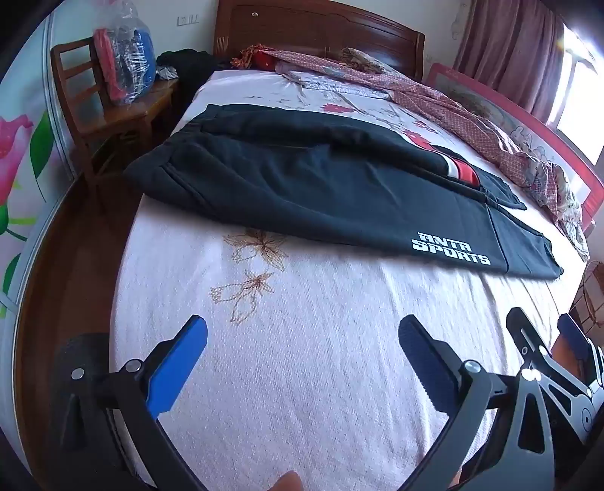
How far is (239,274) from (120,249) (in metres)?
0.881

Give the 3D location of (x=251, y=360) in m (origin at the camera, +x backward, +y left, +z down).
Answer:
(-0.149, 0.035, 0.075)

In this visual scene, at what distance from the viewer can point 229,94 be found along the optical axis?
0.550m

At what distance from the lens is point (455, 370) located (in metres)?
0.060

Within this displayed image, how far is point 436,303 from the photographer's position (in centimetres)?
20.2

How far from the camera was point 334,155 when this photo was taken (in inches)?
12.94

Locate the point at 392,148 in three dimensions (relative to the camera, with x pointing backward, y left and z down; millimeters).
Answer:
(-334, -150, -172)

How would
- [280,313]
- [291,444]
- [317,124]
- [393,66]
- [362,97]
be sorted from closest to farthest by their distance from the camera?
[291,444] < [280,313] < [317,124] < [362,97] < [393,66]

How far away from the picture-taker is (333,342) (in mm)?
166

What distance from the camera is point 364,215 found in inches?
9.92

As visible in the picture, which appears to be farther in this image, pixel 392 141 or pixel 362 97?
pixel 362 97

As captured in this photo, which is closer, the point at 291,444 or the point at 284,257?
the point at 291,444

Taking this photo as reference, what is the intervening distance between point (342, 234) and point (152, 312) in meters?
0.186

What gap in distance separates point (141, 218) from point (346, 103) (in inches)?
27.41

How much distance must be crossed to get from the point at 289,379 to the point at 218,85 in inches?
35.55

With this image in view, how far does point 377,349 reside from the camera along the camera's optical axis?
16.6 centimetres

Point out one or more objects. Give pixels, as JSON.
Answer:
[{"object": "wooden chair", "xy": [106, 110]}]

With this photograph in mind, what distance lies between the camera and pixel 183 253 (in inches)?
7.62
